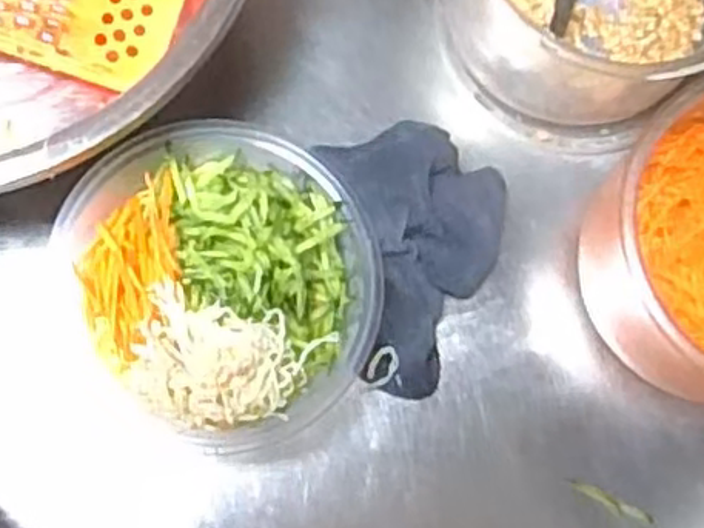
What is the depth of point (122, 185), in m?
0.448
